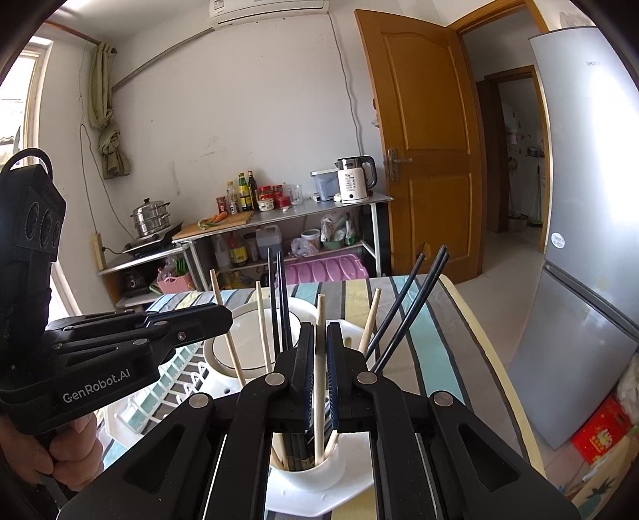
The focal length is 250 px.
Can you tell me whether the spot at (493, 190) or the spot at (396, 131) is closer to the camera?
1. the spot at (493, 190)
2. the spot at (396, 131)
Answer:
2
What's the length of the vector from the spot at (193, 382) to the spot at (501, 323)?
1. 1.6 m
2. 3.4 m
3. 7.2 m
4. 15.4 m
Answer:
1
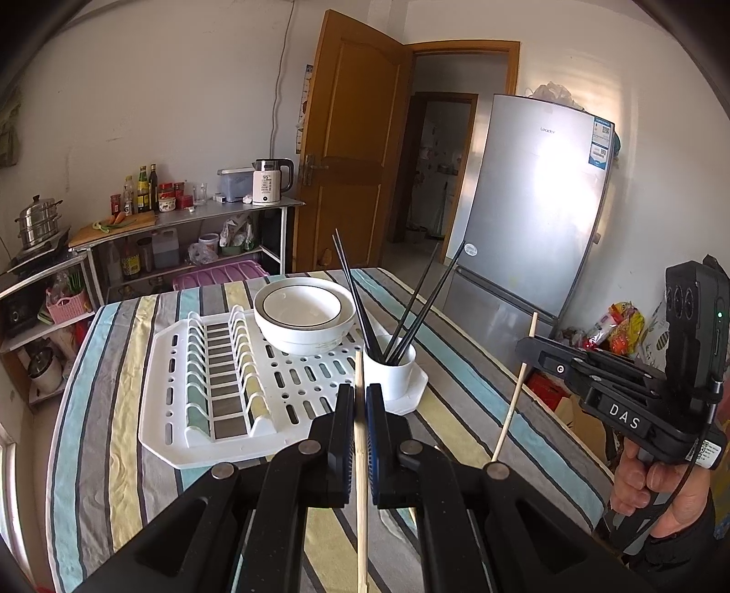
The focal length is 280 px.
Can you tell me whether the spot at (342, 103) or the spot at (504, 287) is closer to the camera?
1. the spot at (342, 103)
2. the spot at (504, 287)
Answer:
2
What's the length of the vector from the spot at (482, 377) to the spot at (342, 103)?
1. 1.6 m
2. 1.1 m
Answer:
1
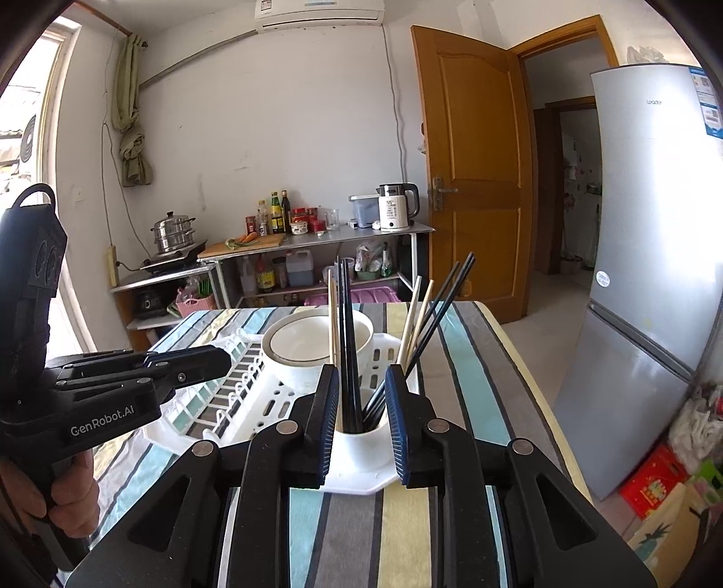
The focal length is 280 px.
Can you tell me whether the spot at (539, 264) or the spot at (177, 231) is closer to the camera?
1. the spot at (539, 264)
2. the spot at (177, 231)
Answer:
2
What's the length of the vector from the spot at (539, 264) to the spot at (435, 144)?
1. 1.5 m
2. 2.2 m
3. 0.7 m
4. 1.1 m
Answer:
2
